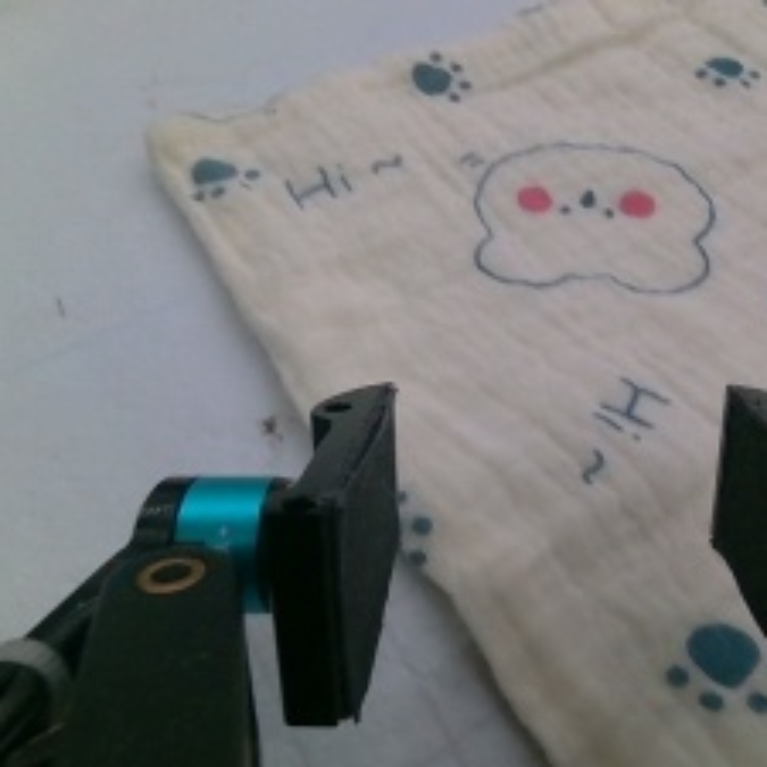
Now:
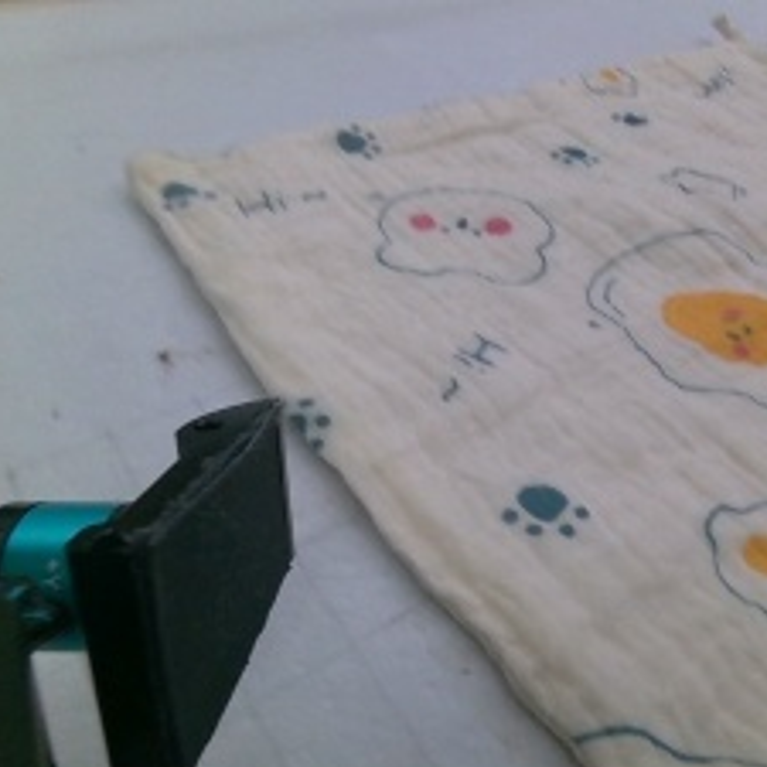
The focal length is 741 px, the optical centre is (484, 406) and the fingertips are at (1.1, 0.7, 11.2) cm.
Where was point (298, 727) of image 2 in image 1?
out of view
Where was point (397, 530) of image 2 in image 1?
[526, 695]
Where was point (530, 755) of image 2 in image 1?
out of view
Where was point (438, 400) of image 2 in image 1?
[576, 483]
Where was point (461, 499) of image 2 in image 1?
[612, 647]
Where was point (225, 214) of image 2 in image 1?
[271, 204]
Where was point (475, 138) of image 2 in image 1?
[593, 55]
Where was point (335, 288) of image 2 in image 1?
[422, 312]
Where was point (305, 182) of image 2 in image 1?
[374, 146]
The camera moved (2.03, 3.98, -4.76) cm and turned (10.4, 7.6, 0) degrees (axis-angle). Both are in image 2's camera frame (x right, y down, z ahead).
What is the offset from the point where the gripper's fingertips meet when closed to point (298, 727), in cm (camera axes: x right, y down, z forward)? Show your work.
In image 1: out of view, so can't triangulate
Depth ≈ 12.3 cm
Right of the camera = (x − centre x) × depth ÷ focal length = (298 − 484) × 12.3 ÷ 741 = -3.1 cm
Down from the camera = (y − centre y) × depth ÷ focal length = (727 − 406) × 12.3 ÷ 741 = 5.3 cm
Offset = (right, down, depth) − fingertips = (-3.1, 5.3, 12.3) − (1.1, 0.7, 11.2) = (-4.2, 4.6, 1.1) cm
Between the fingers? no
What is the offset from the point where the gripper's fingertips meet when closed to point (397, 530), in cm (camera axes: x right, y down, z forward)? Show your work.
In image 1: (526, 695)
Lens distortion: small
Corrected for the turn = (526, 695) rotated by (-10.4, -7.6, 0) degrees = (427, 864)
Shift in y = 864 − 530 = 334 px
Pixels from centre = 864 − 406 = 458 px
Depth = (focal length × move down − pixels from centre × move ahead) ÷ shift = (741 × 3.98 − 458 × (-4.76)) ÷ 334 = (2949.18 − (-2180.08)) ÷ 334 = 5129.26 ÷ 334 = 15.4 cm
Right of the camera = (x − centre x) × depth ÷ focal length = (397 − 484) × 15.4 ÷ 741 = -1.8 cm
Down from the camera = (y − centre y) × depth ÷ focal length = (530 − 406) × 15.4 ÷ 741 = 2.6 cm
Offset = (right, down, depth) − fingertips = (-1.8, 2.6, 15.4) − (1.1, 0.7, 11.2) = (-2.9, 1.9, 4.2) cm
Between the fingers? no
